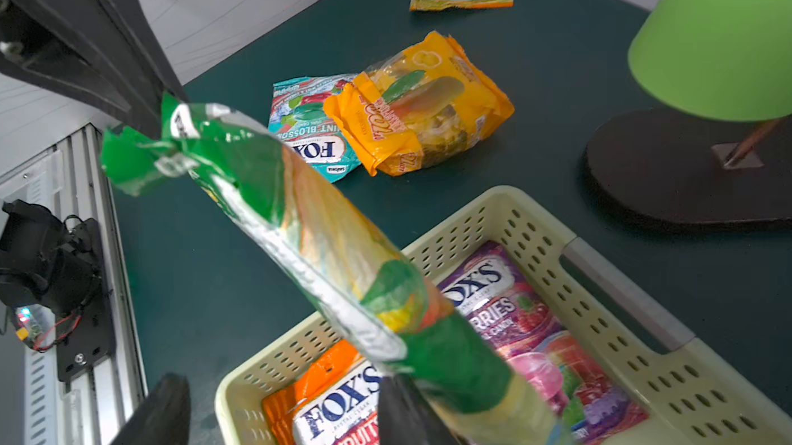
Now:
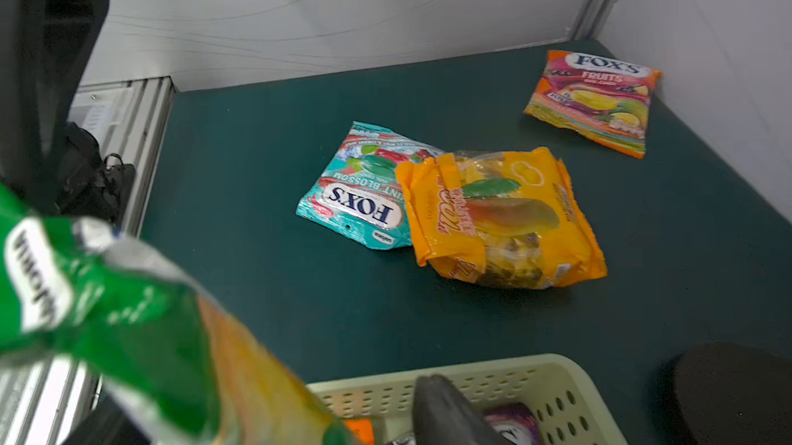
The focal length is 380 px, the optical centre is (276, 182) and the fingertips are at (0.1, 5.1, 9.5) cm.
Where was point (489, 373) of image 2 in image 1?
[451, 227]
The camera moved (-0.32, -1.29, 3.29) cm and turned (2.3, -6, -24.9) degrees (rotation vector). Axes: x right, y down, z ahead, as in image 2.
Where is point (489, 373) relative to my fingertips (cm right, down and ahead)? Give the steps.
Same point in image 1: (451, 227)
Lens distortion: small, but non-square pixels can throw off triangulation
Depth by eye ≈ 27.5 cm
Right of the camera ≈ 15.4 cm
Down from the camera ≈ 13.0 cm
Offset = (right, down, depth) - fingertips = (15.4, 13.0, 27.5) - (0.1, 5.1, 9.5) = (15.3, 7.9, 18.0) cm
Would closing now pinch that exact spot? no
